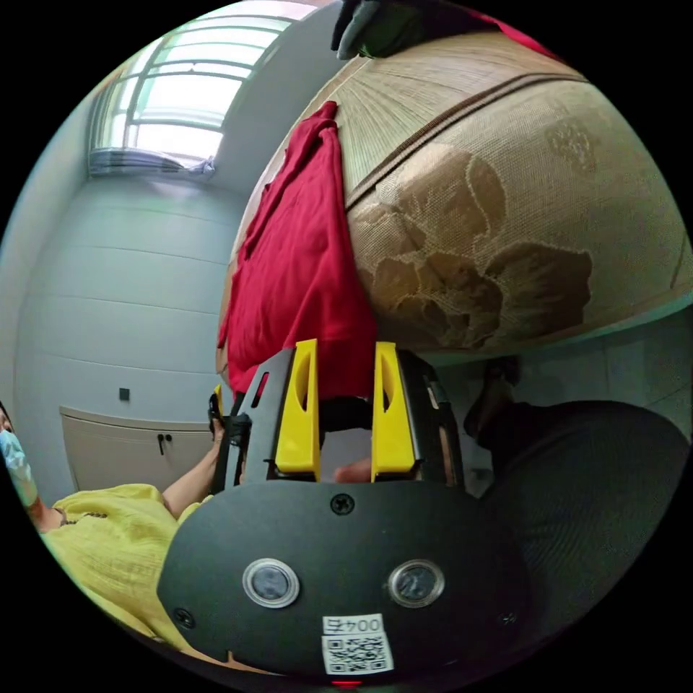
Compute the depth of the point at (200, 449) in camera coordinates.
A. 125.3 centimeters B. 229.7 centimeters
A
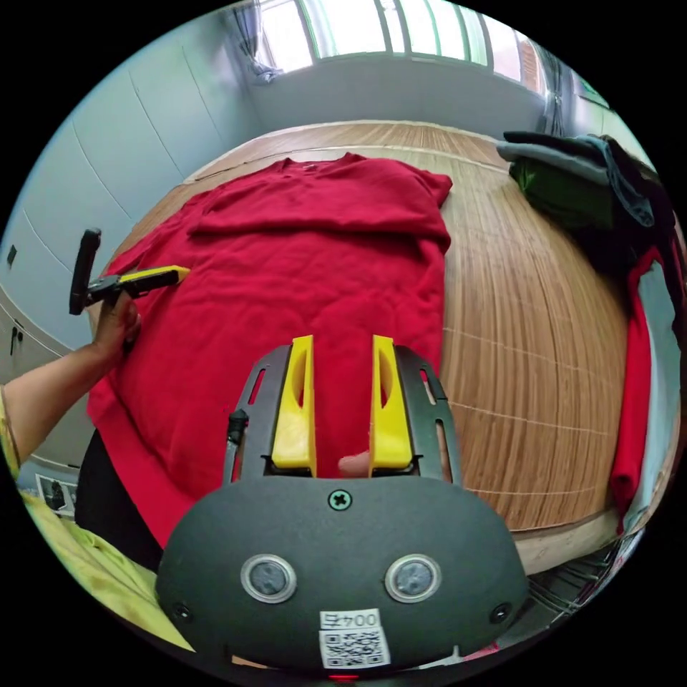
Compute the depth of the point at (449, 503) in camera coordinates.
A. 4.1 centimeters B. 24.6 centimeters C. 7.4 centimeters D. 13.5 centimeters
A
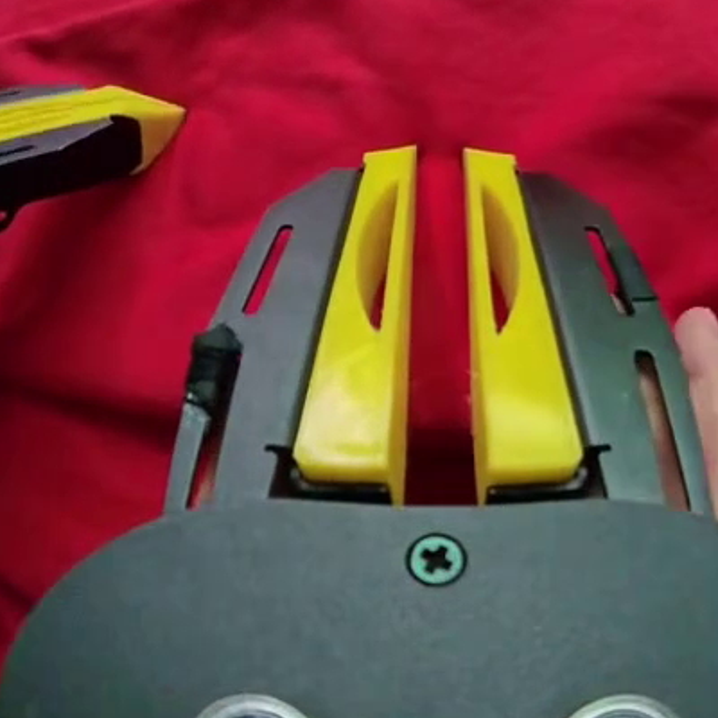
Compute the depth of the point at (630, 160) in camera coordinates.
A. 7.6 centimeters B. 12.7 centimeters C. 21.2 centimeters
B
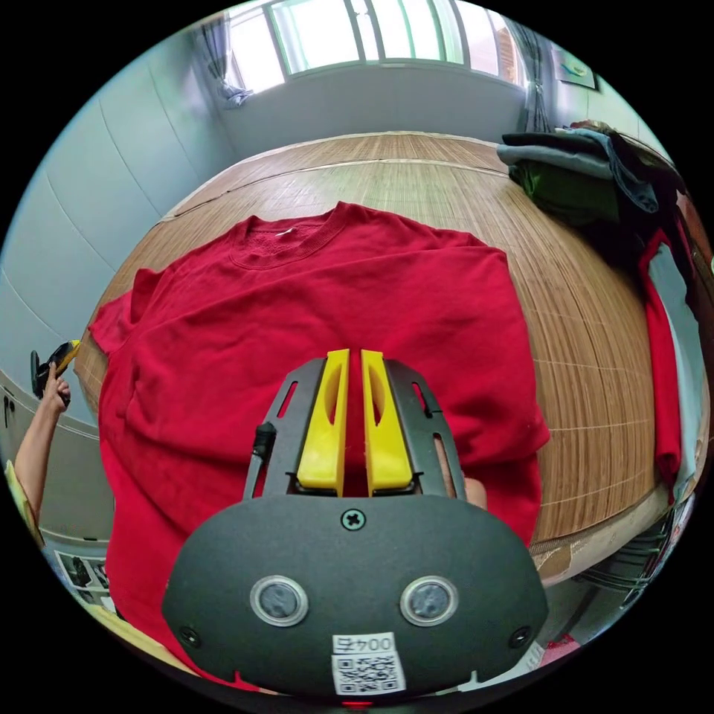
Compute the depth of the point at (201, 343) in camera coordinates.
A. 34.9 centimeters B. 19.2 centimeters
B
